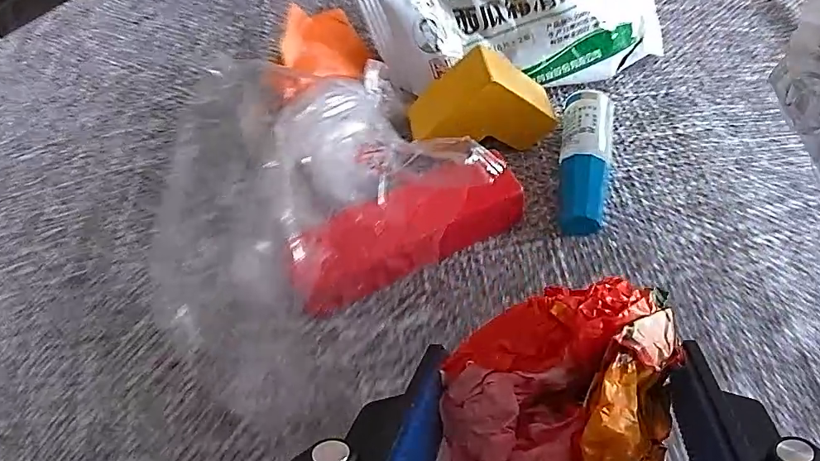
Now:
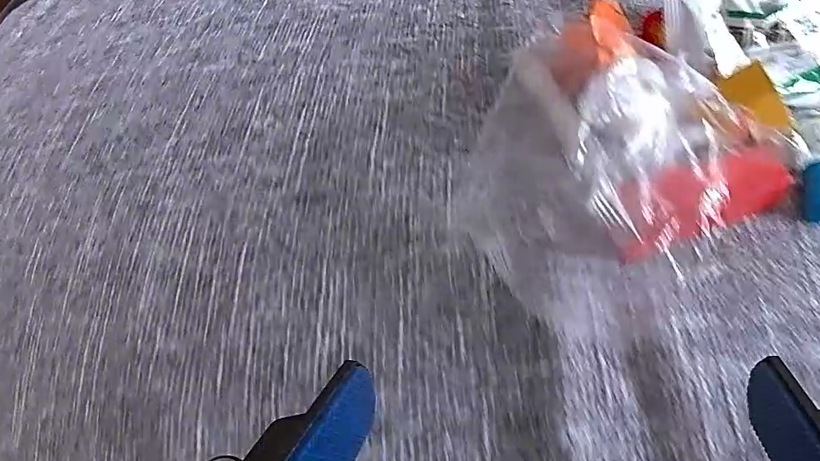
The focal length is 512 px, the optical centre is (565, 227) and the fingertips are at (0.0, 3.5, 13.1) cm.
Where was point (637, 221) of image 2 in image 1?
[312, 272]
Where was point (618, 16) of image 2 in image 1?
[339, 28]
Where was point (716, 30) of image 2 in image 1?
[434, 19]
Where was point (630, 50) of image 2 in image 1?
[324, 74]
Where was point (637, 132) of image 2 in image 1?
[316, 168]
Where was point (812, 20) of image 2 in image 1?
out of view
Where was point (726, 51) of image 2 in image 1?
[448, 42]
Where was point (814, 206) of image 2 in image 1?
[567, 216]
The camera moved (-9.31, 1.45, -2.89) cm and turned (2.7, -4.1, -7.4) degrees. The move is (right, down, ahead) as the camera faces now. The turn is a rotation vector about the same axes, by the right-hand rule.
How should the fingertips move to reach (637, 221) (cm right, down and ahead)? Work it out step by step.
In image 1: (312, 272)
Lens distortion: large, but it mostly cancels out here
Corrected for the turn = (312, 272) rotated by (-2.7, 4.1, 7.4) degrees = (350, 265)
Disparity in x = 350 - 637 = -287 px
Pixels from centre = 350 - 565 = -215 px
Depth = (focal length * move right - pixels from centre * move ahead) / disparity = (512 * (-9.31) - (-215) * (-2.89)) / (-287) = (-4766.72 - 621.35) / (-287) = -5388.07 / (-287) = 18.8 cm
Right of the camera = (x - centre x) * depth / focal length = (637 - 565) * 18.8 / 512 = 2.6 cm
Down from the camera = (y - centre y) * depth / focal length = (221 - 227) * 18.8 / 512 = -0.2 cm
From the fingertips = (right, down, depth) - fingertips = (2.6, -0.2, 18.8) - (0.0, 3.5, 13.1) = (2.6, -3.7, 5.7) cm
Would closing now pinch that exact spot? no
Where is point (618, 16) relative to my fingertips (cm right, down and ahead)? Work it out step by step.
In image 1: (339, 28)
Lens distortion: too large to triangulate
Estimated depth ≈ 21.1 cm
Right of the camera ≈ 2.3 cm
Down from the camera ≈ -9.3 cm
From the fingertips = (right, down, depth) - fingertips = (2.3, -9.3, 21.1) - (0.0, 3.5, 13.1) = (2.3, -12.8, 8.0) cm
Would closing now pinch that exact spot? no
